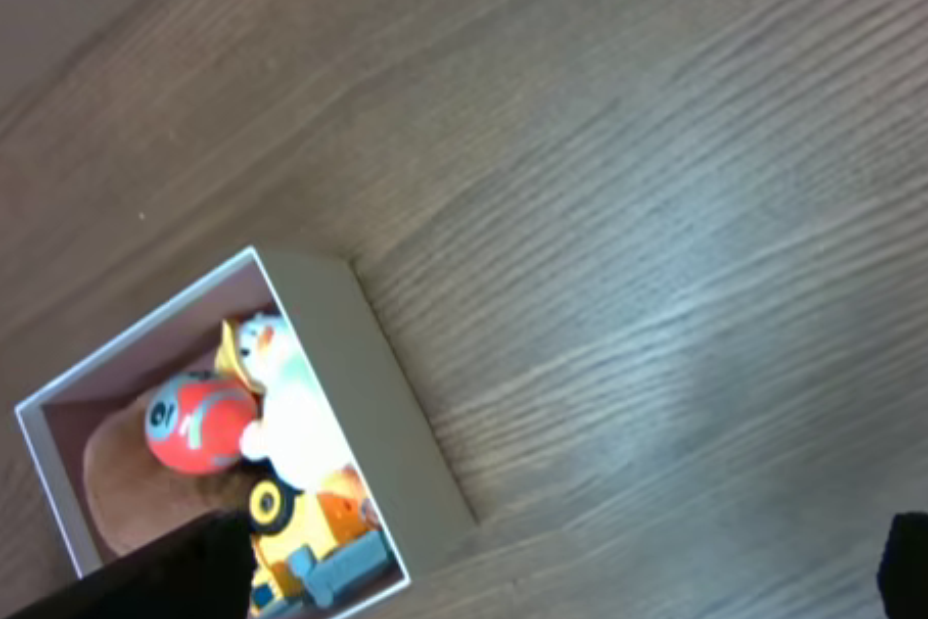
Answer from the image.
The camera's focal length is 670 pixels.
Prompt: Ignore everything else; how wide is the red ball-shaped toy at column 201, row 411?
[1] 21.4 centimetres [2] 10.9 centimetres [3] 5.5 centimetres [4] 42.2 centimetres
Response: [3]

Prompt: Please determine how far apart the red ball-shaped toy at column 201, row 411 and the brown plush at column 146, row 497 are.
[1] 6.5 centimetres [2] 12.5 centimetres
Response: [1]

